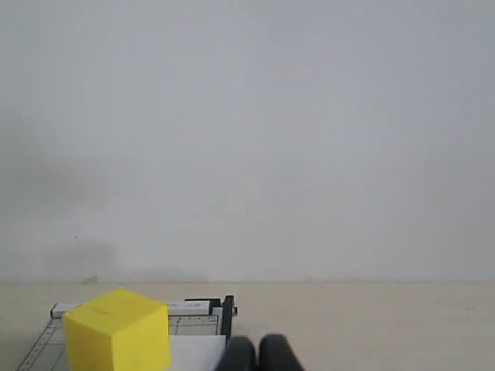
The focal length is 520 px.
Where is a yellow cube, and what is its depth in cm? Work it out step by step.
Pixel: (117, 332)
Endpoints: (67, 351), (169, 337)
Apparent size = √((169 − 67)² + (351 − 337)²) = 103 px
Actual size ≈ 8.2 cm
Distance = focal length × actual size / apparent size = 520 × 8.2 / 103 = 41.4 cm
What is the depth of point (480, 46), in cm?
60.0
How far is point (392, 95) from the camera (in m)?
0.619
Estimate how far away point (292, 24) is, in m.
0.590
